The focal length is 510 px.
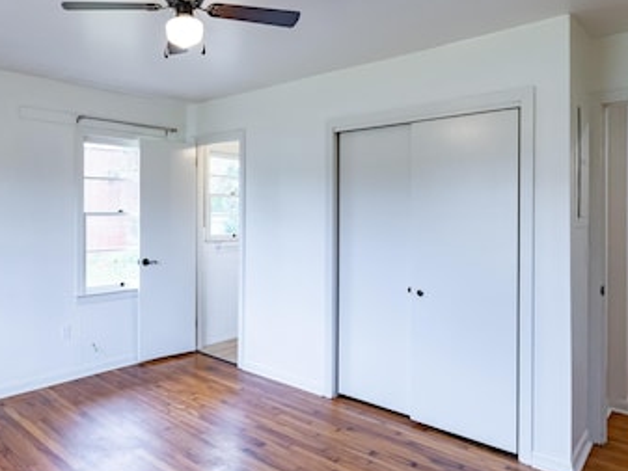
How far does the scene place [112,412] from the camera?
11.2ft

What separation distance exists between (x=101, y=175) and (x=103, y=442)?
2257 mm

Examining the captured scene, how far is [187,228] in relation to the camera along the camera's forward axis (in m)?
4.82

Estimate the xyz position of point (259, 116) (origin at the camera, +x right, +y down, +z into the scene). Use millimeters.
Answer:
(-490, -1033, 4319)

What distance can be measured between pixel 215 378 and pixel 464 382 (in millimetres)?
1938

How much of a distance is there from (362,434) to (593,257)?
175 cm

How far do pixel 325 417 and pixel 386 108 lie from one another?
216cm

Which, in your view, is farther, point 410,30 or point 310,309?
point 310,309

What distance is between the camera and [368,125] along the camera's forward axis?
3723 mm

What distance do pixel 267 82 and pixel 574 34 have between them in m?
2.06

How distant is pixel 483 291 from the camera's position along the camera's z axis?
3328 mm

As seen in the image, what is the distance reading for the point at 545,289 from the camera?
3.11 meters

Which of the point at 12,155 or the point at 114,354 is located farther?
the point at 114,354

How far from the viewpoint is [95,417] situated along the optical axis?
10.8 ft

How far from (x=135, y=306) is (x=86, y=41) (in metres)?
2.46

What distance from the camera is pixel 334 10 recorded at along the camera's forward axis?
2.65 m

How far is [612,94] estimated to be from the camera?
3.32m

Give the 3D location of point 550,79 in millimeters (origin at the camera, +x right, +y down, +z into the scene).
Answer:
(1236, -861, 3027)

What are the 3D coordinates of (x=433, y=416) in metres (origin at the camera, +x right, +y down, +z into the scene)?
(0.72, 1.16, 3.58)

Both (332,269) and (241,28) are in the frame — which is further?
(332,269)

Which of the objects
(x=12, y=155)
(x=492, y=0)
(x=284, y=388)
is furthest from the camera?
(x=284, y=388)

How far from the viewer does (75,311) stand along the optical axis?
395 centimetres

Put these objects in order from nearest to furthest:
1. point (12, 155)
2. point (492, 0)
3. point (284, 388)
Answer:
point (492, 0) < point (12, 155) < point (284, 388)
